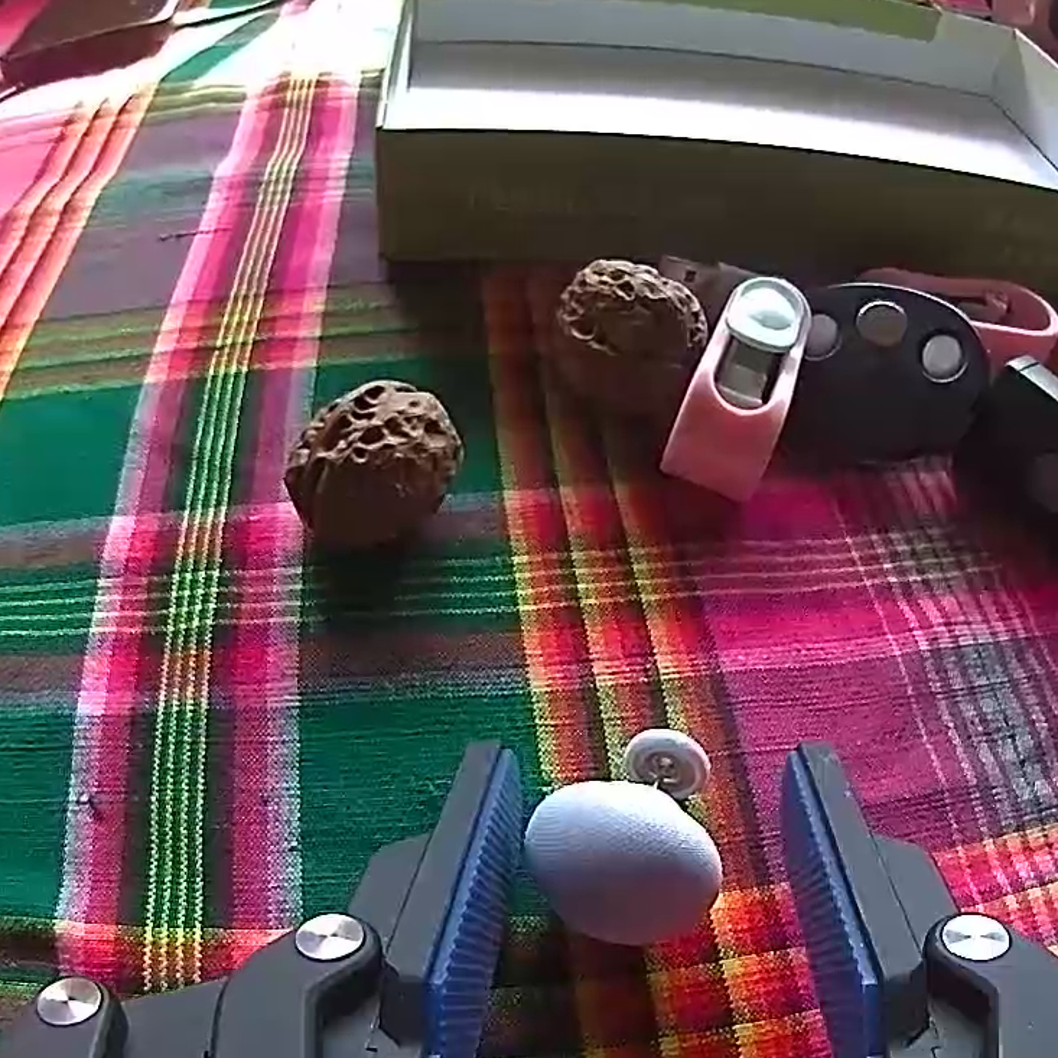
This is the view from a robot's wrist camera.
(1) If a cursor moved straight across the picture from left to right, would it pass the walnut at pixel (370, 469) before the dark phone at pixel (113, 13)?
Solution: No.
(2) After flipping this image so top swaps with bottom, is the box at pixel (891, 124) on the right or left?
Solution: Right.
(3) In a depth map from this camera where larger values mean farther, would the dark phone at pixel (113, 13) have a smaller value than the walnut at pixel (370, 469)?
Solution: No.
(4) A graduated filter darkens the photo progressively toward its bottom edge. Which of the walnut at pixel (370, 469) or the dark phone at pixel (113, 13) gets darkened more?
Solution: The walnut.
(5) If the dark phone at pixel (113, 13) started tipping sideways toward the walnut at pixel (370, 469), which side of the dark phone at pixel (113, 13), right or left as the camera sees it, would need a brace?
Solution: Right.
